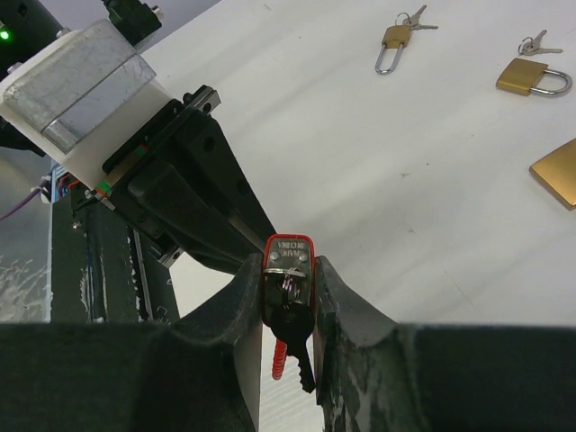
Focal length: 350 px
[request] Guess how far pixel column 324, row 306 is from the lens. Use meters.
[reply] 0.098 m
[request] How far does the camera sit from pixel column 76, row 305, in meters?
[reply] 0.410 m
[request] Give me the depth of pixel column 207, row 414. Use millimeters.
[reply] 61 mm
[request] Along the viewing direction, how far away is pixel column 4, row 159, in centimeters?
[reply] 67.7 cm
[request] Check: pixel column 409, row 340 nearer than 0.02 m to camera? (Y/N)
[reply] N
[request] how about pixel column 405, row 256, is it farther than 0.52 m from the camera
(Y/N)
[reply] N
